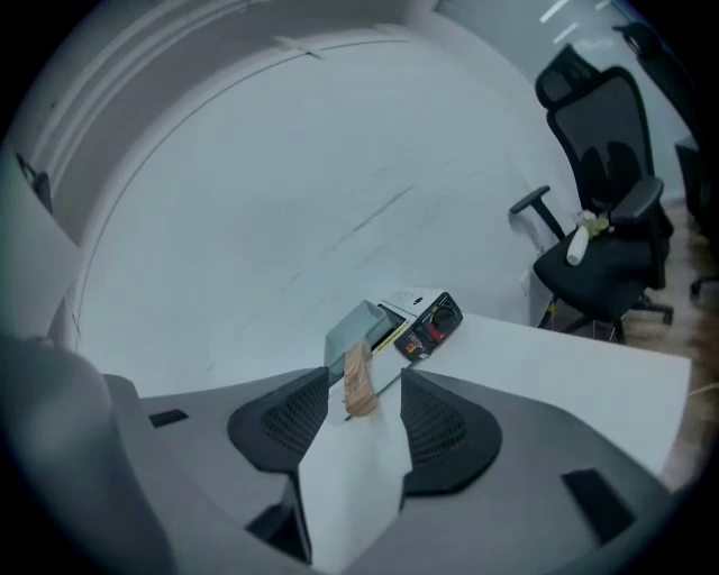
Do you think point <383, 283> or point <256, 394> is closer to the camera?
point <256, 394>
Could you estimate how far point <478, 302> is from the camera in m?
0.640
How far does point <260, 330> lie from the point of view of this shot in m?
0.508
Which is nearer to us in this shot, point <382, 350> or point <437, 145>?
point <382, 350>
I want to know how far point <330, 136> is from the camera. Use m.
0.528
